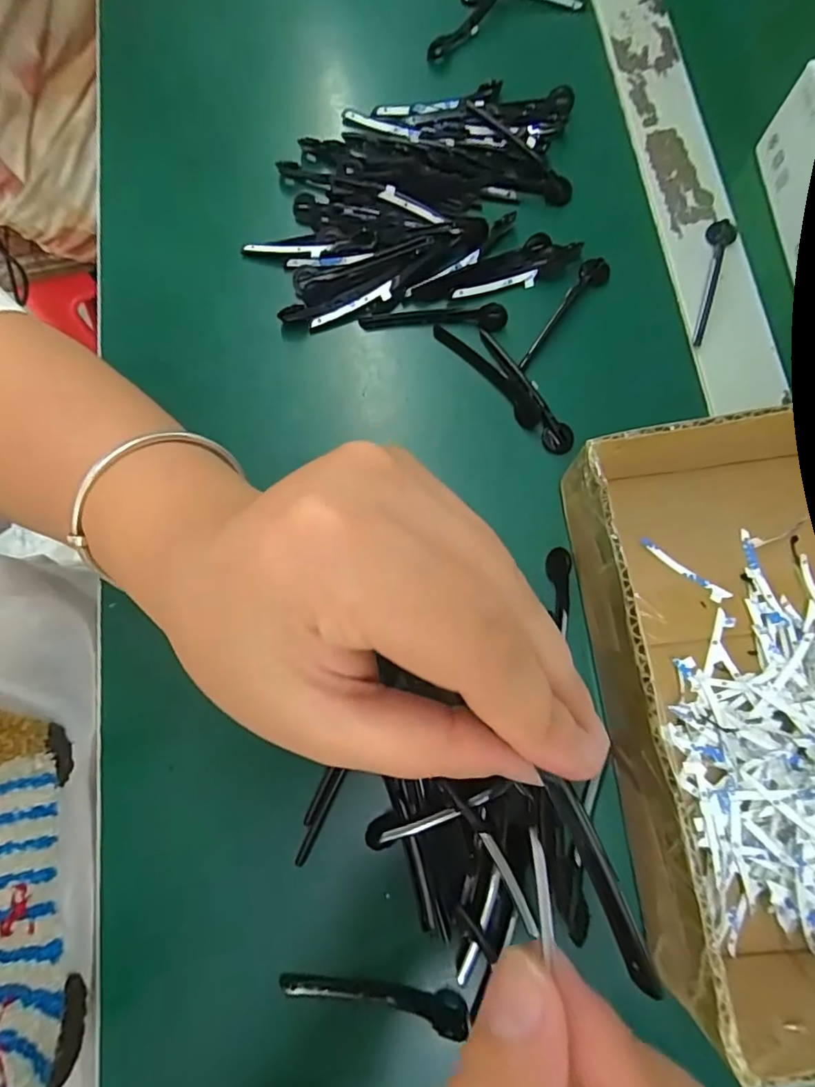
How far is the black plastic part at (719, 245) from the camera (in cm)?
27.1
